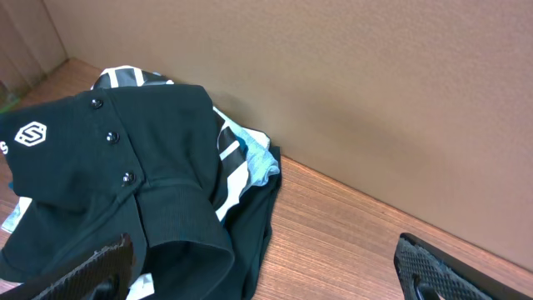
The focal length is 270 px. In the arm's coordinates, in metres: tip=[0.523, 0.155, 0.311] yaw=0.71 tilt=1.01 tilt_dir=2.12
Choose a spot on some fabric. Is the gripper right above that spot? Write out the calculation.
Fabric: pixel (75, 166)
Going straight down, the gripper lands at: (214, 287)
Error right in the image ≈ -0.137 m
Error up in the image ≈ 0.090 m
Image right, in the arm's axes = (cos(yaw), sin(yaw)) = (cos(0.71), sin(0.71)) = (0.758, 0.652)
Image up, in the arm's axes = (-sin(yaw), cos(yaw)) = (-0.652, 0.758)
Move = error right · image right + error up · image up = -0.137 · (0.758, 0.652) + 0.090 · (-0.652, 0.758) = (-0.163, -0.021) m
Goal = tip + move = (0.523, 0.155) + (-0.163, -0.021) = (0.360, 0.134) m
Length of the move = √((-0.163)² + (-0.021)²) = 0.164 m
Lined up (within 0.02 m)? 0.164 ≥ 0.02, so no
